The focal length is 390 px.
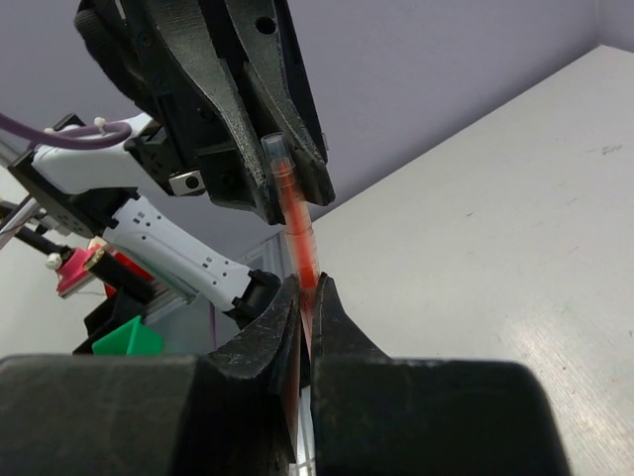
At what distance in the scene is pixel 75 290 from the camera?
4.280 feet

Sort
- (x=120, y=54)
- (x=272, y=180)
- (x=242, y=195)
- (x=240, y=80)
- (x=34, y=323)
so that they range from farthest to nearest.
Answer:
(x=34, y=323), (x=120, y=54), (x=242, y=195), (x=240, y=80), (x=272, y=180)

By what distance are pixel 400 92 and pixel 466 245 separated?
33.8 centimetres

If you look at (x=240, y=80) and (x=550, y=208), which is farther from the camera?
(x=550, y=208)

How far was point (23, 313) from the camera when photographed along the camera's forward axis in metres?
1.242

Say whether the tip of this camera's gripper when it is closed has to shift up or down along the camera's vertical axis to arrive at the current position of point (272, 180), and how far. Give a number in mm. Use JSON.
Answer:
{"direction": "up", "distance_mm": 35}

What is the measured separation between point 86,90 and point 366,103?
1.616ft

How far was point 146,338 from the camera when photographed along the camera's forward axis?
2.655ft

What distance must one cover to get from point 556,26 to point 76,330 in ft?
5.017

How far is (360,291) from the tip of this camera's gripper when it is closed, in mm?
514

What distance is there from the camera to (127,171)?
0.349 metres

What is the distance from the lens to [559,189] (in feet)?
1.870

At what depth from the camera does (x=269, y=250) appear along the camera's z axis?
866 mm

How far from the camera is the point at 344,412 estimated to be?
3.1cm

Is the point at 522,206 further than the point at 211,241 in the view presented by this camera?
No

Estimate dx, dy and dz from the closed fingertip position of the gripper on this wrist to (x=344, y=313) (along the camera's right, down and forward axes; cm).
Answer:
(1.0, 0.2, -4.7)

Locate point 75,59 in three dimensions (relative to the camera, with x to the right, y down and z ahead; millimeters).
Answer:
(-401, -285, 621)

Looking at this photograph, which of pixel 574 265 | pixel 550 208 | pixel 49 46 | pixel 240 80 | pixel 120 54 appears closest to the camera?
pixel 240 80

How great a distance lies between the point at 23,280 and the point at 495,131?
4.853 ft

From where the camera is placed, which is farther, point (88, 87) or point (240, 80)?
point (88, 87)

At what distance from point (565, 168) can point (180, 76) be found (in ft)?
1.982

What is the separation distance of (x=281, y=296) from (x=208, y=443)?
0.080 metres

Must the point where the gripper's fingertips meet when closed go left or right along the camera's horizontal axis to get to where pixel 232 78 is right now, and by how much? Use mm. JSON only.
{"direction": "left", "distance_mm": 28}

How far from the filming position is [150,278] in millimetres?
1033

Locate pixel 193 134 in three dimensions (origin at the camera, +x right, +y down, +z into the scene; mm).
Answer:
(-58, -45, 173)

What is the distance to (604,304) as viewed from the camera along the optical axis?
0.438 meters

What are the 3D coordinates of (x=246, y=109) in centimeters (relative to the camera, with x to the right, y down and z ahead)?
(-2.7, -4.3, 13.3)
